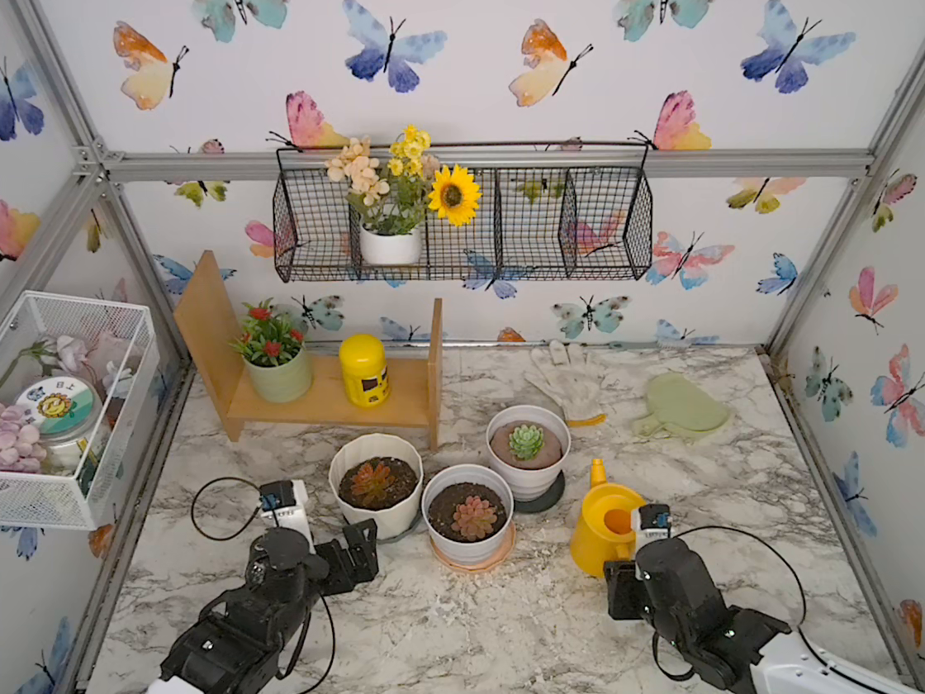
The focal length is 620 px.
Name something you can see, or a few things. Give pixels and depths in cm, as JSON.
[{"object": "green pot red flowers", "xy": [278, 368], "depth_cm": 97.4}, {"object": "yellow plastic bottle", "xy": [364, 365], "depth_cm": 98.3}, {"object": "white pot artificial flowers", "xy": [393, 193], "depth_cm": 87.6}]
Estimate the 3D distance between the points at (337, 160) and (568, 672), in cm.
77.3
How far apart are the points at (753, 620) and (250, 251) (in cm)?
94.5
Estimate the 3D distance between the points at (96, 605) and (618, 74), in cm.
110.0
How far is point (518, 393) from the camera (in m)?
1.158
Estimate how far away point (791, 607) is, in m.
0.907
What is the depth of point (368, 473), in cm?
92.4
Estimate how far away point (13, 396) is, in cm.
67.0
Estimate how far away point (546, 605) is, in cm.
90.8
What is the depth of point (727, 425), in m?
1.109
